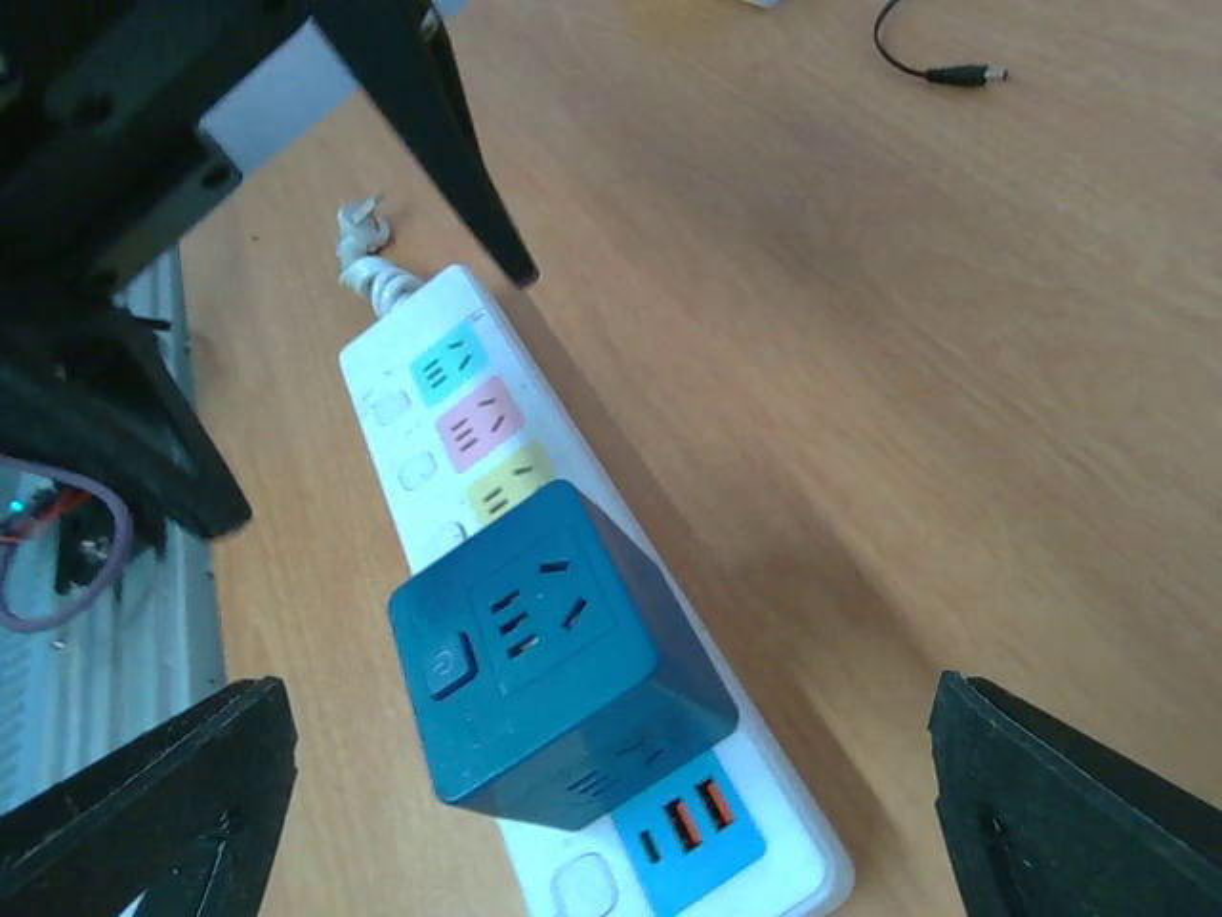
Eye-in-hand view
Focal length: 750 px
The teal outlet at (x=455, y=358): how wide in cm?
=> ~3.3 cm
Which of the yellow outlet at (x=524, y=472) or the teal outlet at (x=455, y=358) is the shorter distance from the camera?
=> The yellow outlet
